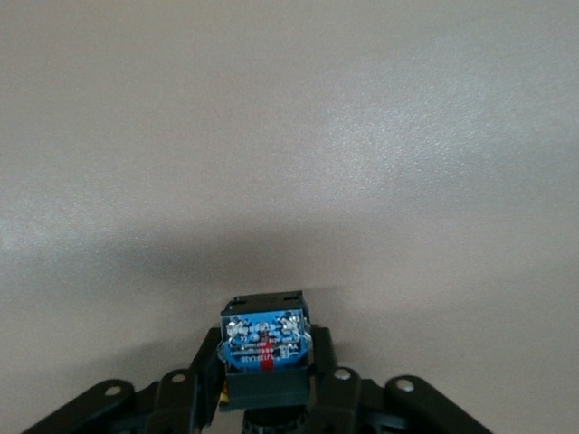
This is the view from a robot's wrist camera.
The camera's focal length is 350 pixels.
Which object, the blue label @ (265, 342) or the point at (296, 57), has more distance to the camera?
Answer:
Farther: the point at (296, 57)
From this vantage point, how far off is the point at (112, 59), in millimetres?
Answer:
I'd estimate 158 millimetres.
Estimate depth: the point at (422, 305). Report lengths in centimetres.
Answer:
16.0 centimetres or so.
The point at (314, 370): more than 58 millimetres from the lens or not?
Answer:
Yes
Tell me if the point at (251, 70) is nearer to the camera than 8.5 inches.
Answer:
Yes
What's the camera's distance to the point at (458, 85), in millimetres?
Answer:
Roughly 154 millimetres.
